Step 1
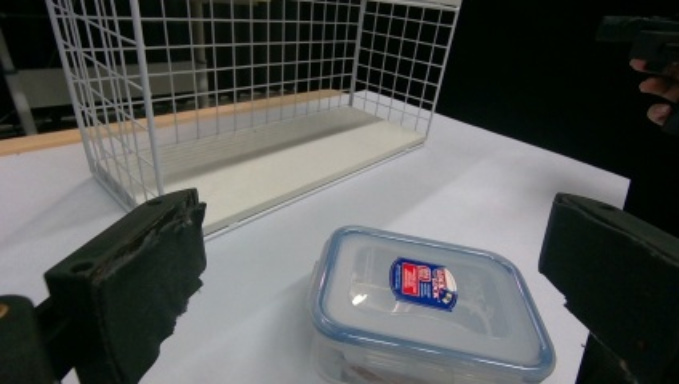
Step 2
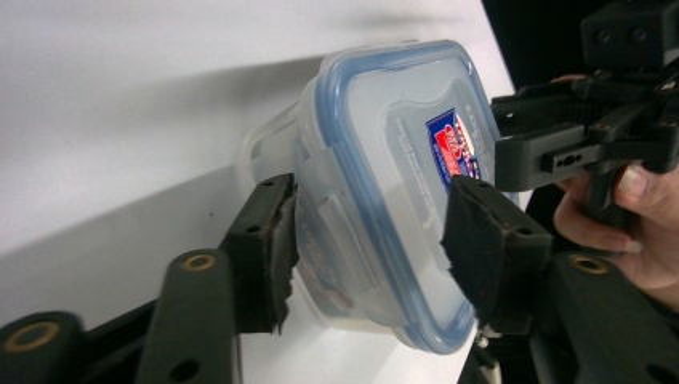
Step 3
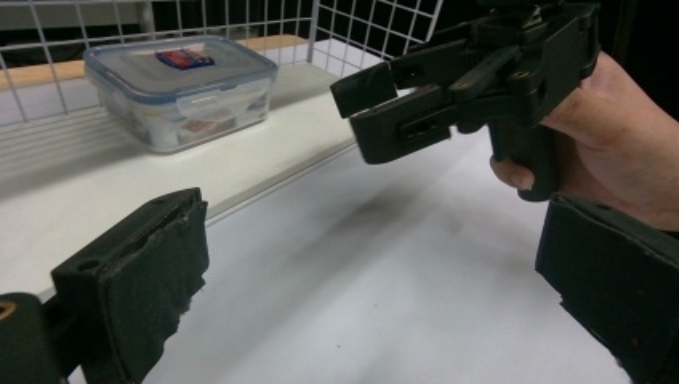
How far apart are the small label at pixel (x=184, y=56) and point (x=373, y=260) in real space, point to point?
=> Somewhere around 21.5 centimeters.
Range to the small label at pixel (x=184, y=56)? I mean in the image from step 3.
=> Maybe 27.4 centimeters.
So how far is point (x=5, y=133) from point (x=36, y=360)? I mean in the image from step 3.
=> Close to 28.0 centimeters.
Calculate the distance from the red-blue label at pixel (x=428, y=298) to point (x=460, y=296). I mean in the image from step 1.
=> ~2.0 centimeters
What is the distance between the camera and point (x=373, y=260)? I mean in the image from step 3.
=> Somewhere near 23.5 centimeters.
